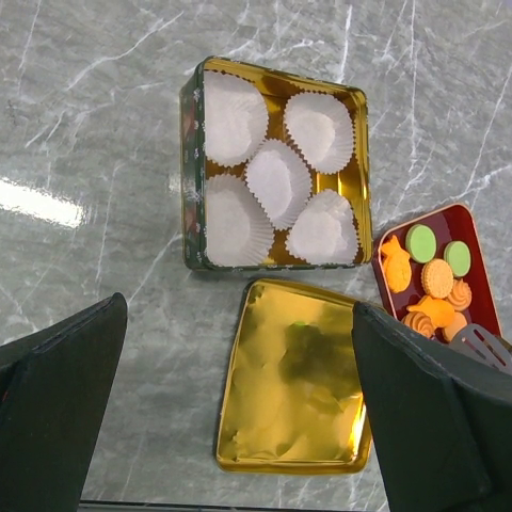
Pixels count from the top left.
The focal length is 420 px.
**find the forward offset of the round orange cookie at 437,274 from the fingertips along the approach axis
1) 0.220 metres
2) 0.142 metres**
1

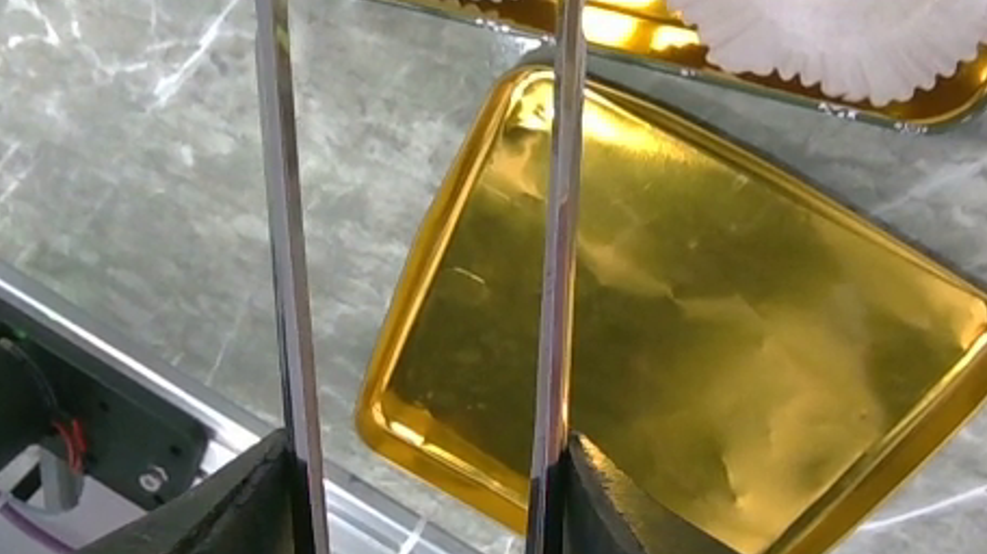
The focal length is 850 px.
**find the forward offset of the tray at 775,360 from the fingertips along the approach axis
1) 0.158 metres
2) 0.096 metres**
2

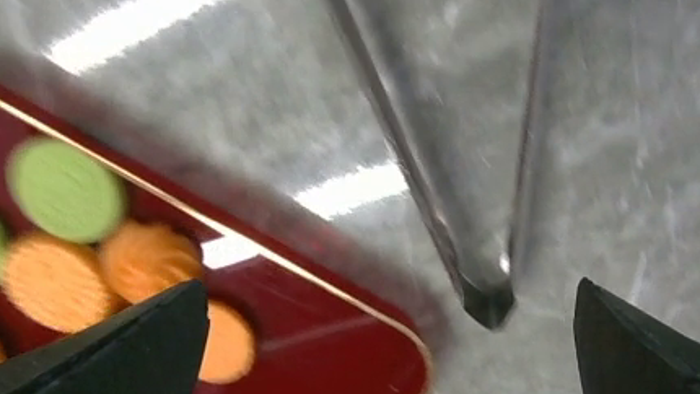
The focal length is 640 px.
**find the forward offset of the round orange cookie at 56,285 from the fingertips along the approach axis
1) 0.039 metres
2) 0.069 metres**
2

